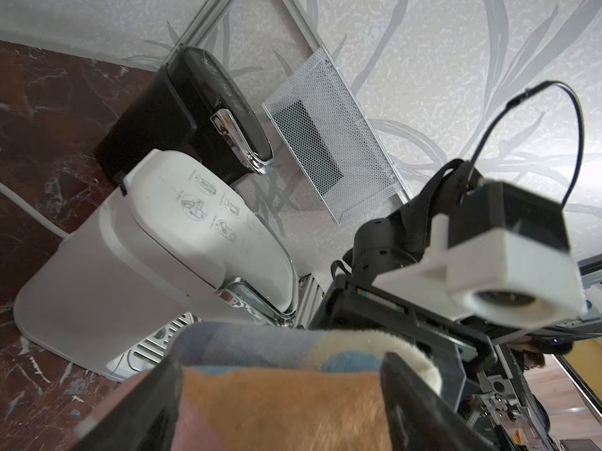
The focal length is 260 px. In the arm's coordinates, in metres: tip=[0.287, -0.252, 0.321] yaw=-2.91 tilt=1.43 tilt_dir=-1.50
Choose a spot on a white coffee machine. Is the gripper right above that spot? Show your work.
White coffee machine: at (139, 248)
Going straight down, the gripper lands: below the image
Gap right in the image ≈ -0.043 m
Gap up in the image ≈ 0.095 m
Image right, in the arm's axes = (cos(yaw), sin(yaw)) = (cos(-2.91), sin(-2.91)) = (-0.973, -0.230)
Image up, in the arm's axes = (-sin(yaw), cos(yaw)) = (0.230, -0.973)
Move = gap right × image right + gap up × image up = -0.043 × (-0.973, -0.230) + 0.095 × (0.230, -0.973) = (0.064, -0.083) m
New position = tip + move = (0.287, -0.252) + (0.064, -0.083) = (0.351, -0.335) m
Length of the move = √(0.064² + (-0.083)²) = 0.105 m
Lined up (within 0.02 m)? 0.105 ≥ 0.02, so no
